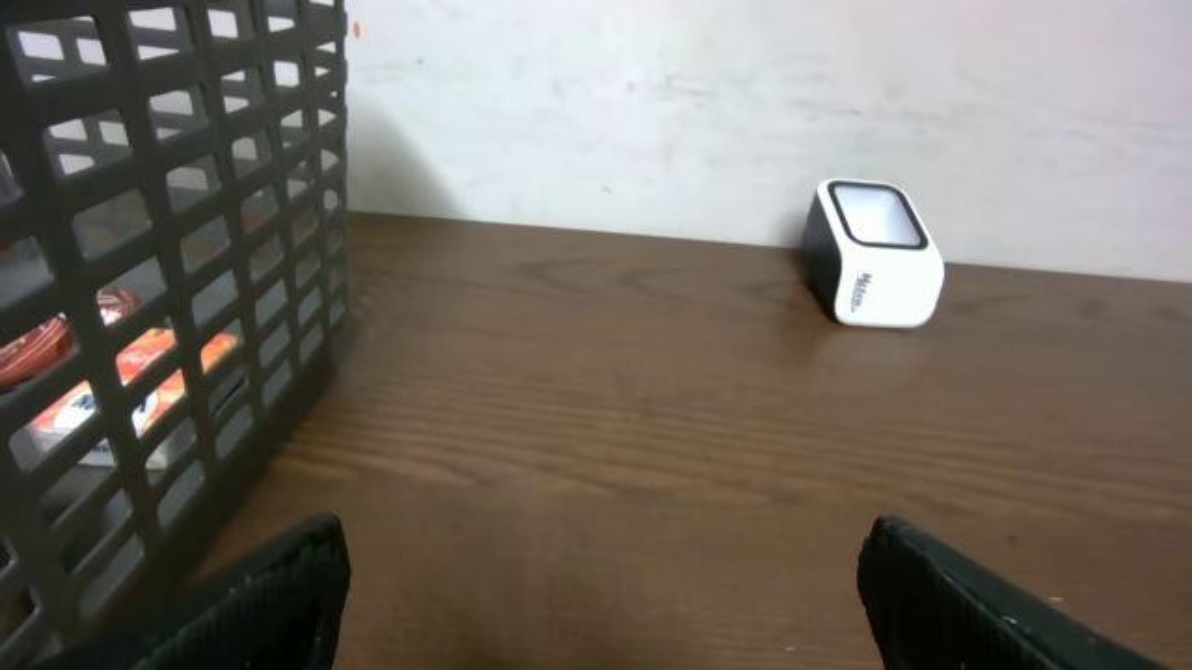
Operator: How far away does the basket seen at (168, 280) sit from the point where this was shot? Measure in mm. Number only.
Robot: 208
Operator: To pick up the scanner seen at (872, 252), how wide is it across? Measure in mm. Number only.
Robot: 123
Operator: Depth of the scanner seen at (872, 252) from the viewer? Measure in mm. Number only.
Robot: 465
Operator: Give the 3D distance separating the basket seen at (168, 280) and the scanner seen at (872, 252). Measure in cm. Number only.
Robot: 44.4
